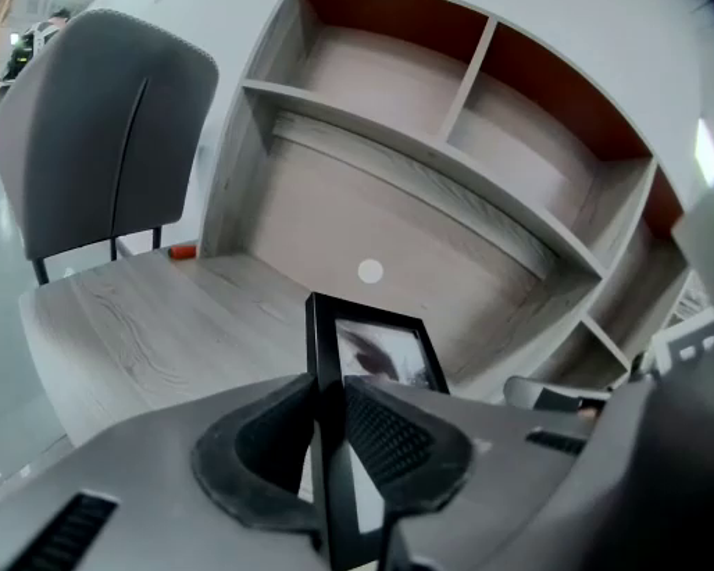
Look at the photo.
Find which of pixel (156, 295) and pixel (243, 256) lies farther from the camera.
pixel (243, 256)
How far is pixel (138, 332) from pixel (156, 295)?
approx. 78 mm
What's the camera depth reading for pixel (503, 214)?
approx. 315 mm
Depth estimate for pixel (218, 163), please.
approx. 272 mm
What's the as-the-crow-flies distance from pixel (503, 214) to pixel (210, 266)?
approx. 549 mm
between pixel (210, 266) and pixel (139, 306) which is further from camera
pixel (210, 266)
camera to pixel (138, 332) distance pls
approx. 181 mm
